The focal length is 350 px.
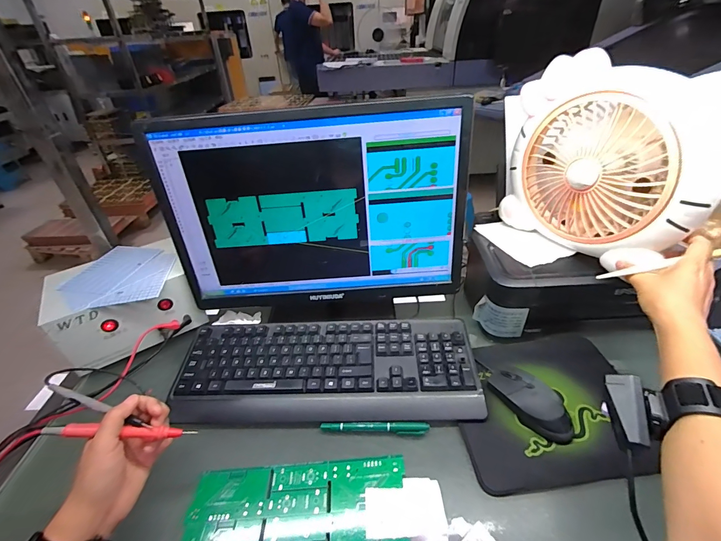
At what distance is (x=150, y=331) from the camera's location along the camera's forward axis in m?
0.567

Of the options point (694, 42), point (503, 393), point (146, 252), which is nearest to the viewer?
point (503, 393)

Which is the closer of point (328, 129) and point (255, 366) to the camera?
point (328, 129)

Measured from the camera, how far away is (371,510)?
0.338 metres

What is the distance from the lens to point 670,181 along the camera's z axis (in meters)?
0.400

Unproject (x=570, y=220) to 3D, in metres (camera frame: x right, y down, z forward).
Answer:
(0.314, -0.074, 0.519)

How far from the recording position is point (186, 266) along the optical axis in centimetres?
55.0

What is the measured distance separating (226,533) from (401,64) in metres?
2.854

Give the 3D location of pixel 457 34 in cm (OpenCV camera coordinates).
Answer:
(65.8, -160.5, 236.9)

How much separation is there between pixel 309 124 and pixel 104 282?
1.387ft

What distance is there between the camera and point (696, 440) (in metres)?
0.286

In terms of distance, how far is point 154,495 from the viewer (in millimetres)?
382

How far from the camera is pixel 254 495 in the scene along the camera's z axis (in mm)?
358

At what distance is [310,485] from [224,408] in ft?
0.604

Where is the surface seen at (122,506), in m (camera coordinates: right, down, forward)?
(-0.240, 0.238, 0.350)

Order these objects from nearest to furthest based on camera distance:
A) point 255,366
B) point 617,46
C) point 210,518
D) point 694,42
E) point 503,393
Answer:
point 210,518
point 503,393
point 255,366
point 694,42
point 617,46

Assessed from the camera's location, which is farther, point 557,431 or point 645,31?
point 645,31

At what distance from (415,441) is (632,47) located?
253.2 cm

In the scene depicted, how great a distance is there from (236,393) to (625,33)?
261.8 cm

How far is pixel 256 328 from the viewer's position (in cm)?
56.7

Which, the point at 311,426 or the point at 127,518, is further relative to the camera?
the point at 311,426

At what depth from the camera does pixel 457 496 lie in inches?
15.24

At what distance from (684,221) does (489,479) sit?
377 mm
